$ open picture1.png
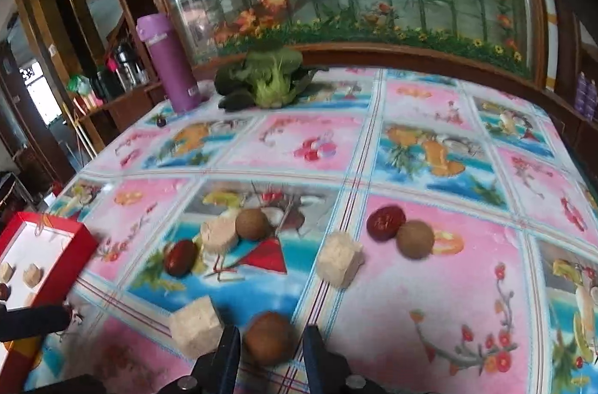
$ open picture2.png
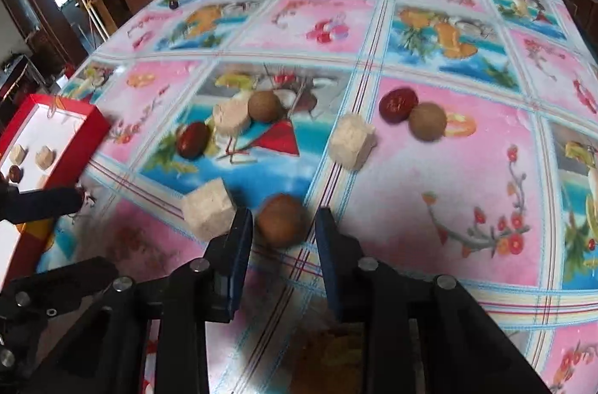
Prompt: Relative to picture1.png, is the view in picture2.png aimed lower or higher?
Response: Lower.

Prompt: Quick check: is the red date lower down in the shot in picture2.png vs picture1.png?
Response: No.

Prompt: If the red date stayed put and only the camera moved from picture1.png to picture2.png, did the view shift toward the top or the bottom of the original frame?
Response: The bottom.

